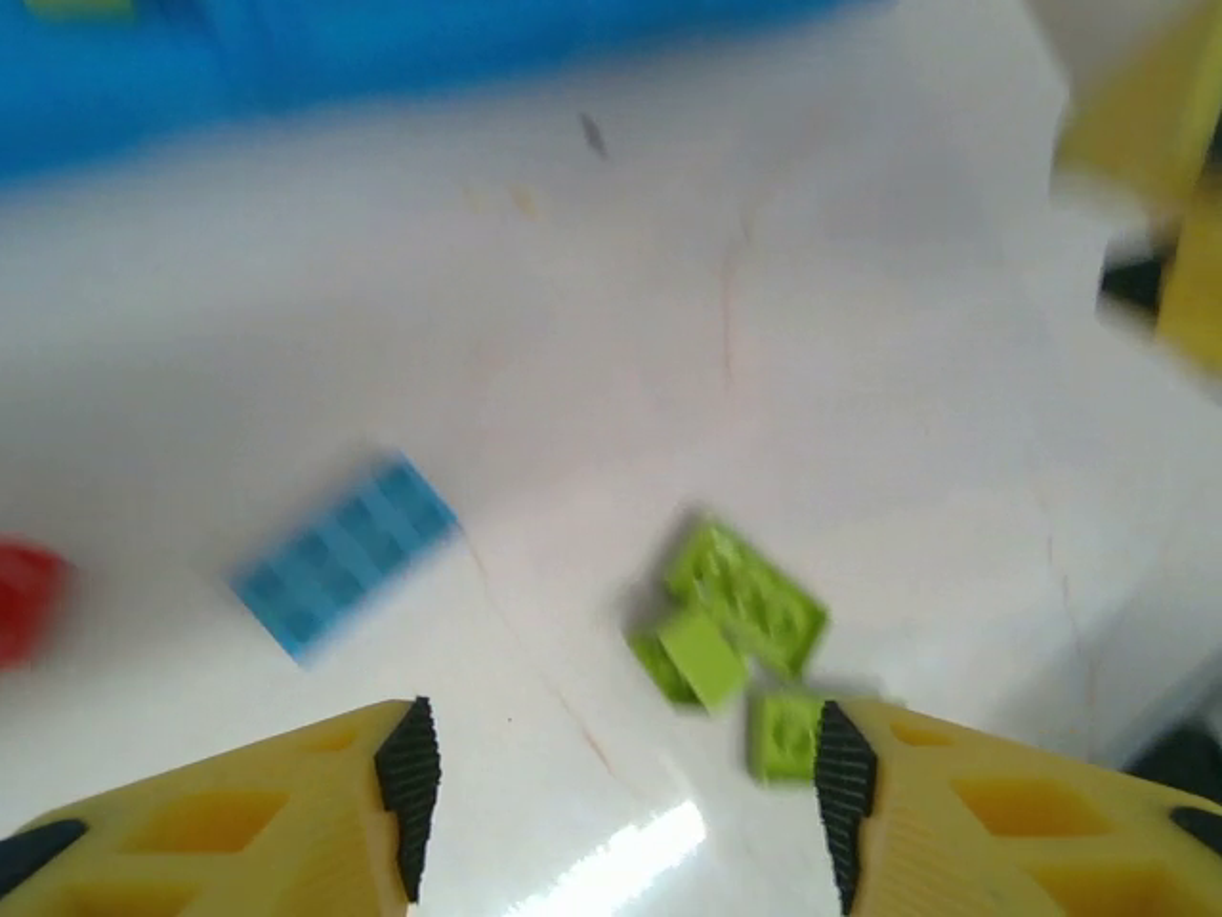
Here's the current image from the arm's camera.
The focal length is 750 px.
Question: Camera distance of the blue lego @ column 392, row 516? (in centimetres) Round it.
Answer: 23 cm

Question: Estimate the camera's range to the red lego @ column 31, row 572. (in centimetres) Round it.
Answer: 20 cm

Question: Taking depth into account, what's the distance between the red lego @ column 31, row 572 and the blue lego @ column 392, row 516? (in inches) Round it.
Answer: 4 in

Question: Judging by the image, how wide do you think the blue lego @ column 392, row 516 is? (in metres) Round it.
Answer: 0.03 m

